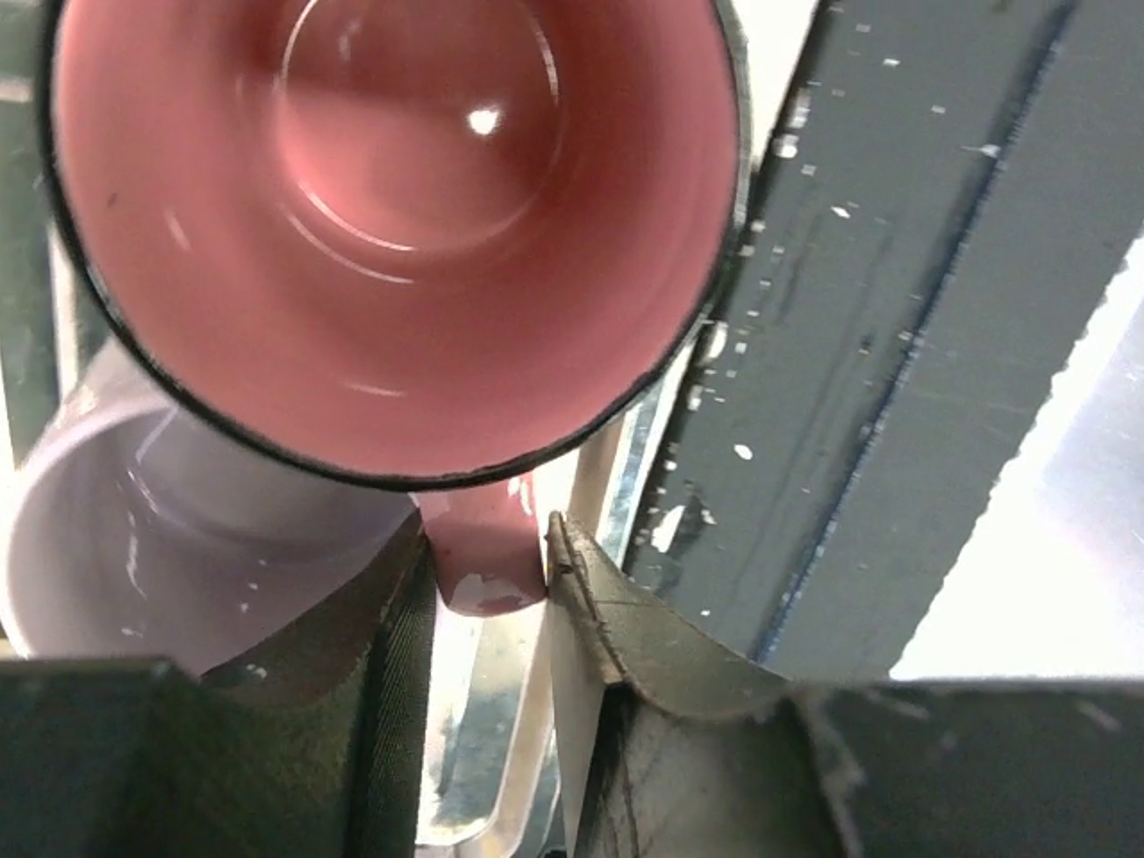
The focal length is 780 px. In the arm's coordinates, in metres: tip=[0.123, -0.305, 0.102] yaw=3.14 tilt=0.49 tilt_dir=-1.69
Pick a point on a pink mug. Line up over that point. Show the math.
Pink mug: pixel (397, 195)
Spot straight below the gripper: (473, 381)
Error right in the picture: about -0.017 m
Error up in the picture: about 0.059 m
Picture right, in the arm's axes = (cos(yaw), sin(yaw)) = (cos(3.14), sin(3.14)) = (-1.000, 0.002)
Picture up, in the arm's axes = (-sin(yaw), cos(yaw)) = (-0.002, -1.000)
Move = error right * picture right + error up * picture up = -0.017 * (-1.000, 0.002) + 0.059 * (-0.002, -1.000) = (0.017, -0.059) m
Target = tip + move = (0.123, -0.305) + (0.017, -0.059) = (0.140, -0.364) m
Distance to move = sqrt(0.017^2 + (-0.059)^2) = 0.061 m
Lined up before moving (within 0.02 m)? 0.061 >= 0.02, so no
